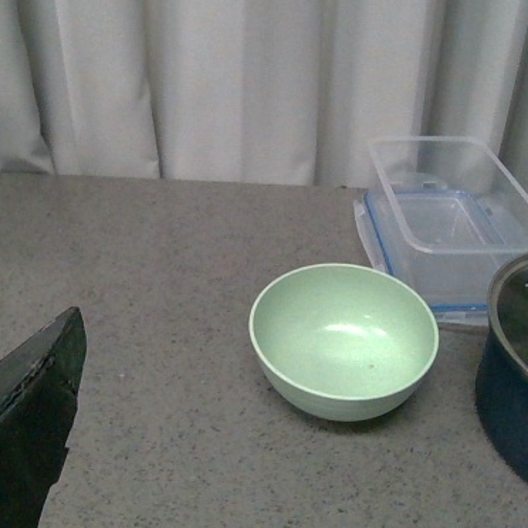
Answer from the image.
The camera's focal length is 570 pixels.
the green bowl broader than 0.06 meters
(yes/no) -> Yes.
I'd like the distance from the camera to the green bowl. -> 0.449 meters.
